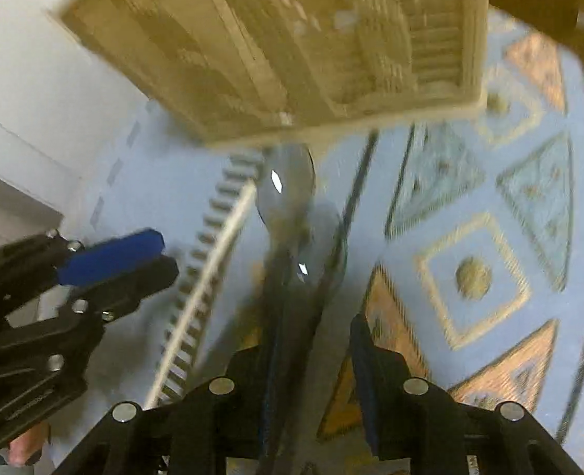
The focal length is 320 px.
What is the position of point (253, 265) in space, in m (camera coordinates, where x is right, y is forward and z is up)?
(-0.022, 0.184, -0.016)

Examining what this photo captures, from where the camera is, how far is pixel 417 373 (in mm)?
130

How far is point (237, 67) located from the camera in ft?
0.489

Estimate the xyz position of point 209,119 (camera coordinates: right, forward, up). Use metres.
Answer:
(-0.056, 0.199, 0.078)

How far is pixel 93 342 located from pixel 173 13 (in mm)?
149

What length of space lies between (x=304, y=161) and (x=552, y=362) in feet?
0.580

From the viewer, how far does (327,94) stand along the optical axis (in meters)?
0.165

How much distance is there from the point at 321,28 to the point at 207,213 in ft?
0.450

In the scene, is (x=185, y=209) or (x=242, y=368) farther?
(x=185, y=209)

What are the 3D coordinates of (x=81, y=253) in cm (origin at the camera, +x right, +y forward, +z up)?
(-10.6, 13.6, -0.7)

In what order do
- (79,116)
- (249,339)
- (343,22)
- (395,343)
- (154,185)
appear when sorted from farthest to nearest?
(79,116) > (154,185) > (249,339) > (395,343) > (343,22)

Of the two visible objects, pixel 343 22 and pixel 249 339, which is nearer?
pixel 343 22

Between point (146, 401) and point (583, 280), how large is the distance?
273 mm

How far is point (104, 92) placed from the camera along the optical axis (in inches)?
18.19

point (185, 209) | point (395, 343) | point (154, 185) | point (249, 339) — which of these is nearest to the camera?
point (395, 343)

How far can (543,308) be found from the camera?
4.47 inches

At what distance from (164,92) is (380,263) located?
0.162m

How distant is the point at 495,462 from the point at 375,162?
0.155m

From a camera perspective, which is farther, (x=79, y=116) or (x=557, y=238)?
(x=79, y=116)

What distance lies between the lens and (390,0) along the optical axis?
10.3 centimetres

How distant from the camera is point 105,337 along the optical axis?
0.728 ft

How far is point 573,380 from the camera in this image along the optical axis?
9.5 cm

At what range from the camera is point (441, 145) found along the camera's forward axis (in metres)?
0.159
